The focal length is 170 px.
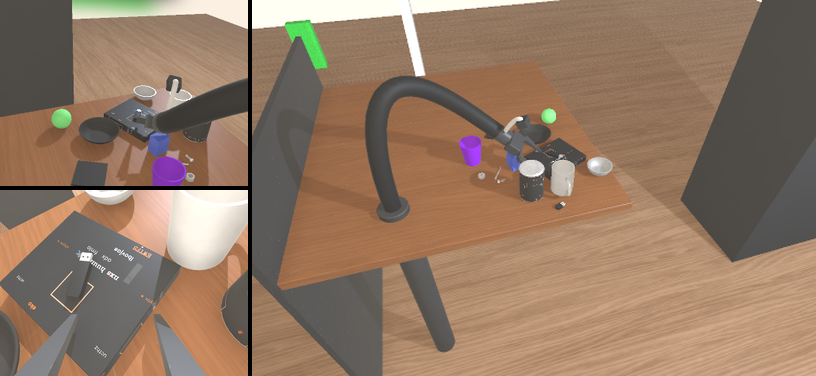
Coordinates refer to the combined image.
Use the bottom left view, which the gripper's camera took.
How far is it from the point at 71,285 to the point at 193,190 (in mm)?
157

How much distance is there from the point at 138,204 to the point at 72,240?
111mm

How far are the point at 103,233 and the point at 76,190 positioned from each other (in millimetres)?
1832

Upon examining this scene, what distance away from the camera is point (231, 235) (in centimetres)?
14.1

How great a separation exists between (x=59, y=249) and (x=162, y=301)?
0.136 m

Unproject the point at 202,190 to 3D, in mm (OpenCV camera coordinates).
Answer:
(80, -94, 173)

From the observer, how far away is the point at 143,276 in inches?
6.85

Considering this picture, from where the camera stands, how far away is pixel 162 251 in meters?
0.208

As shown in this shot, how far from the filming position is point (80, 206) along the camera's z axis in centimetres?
26.7

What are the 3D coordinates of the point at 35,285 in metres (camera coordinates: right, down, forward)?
(-0.099, 0.003, 0.191)

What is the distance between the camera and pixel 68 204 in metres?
0.274

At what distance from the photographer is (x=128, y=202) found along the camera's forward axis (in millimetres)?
253

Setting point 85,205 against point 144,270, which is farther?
point 85,205

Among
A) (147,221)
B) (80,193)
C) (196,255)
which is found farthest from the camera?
(80,193)

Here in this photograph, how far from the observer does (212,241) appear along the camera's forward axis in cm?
14.5

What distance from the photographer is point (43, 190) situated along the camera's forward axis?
42.62 inches

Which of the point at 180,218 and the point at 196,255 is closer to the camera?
the point at 180,218
